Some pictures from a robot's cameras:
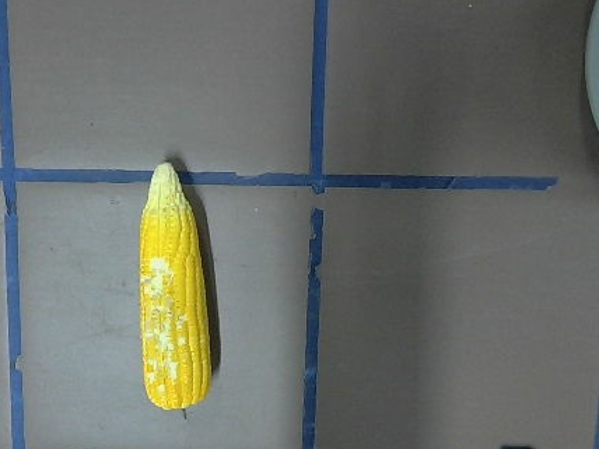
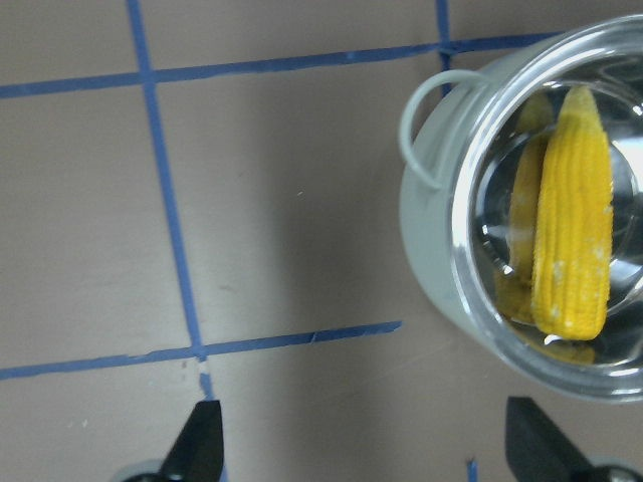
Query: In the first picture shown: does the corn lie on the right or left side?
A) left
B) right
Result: A) left
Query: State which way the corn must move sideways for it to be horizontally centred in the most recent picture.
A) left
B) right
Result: A) left
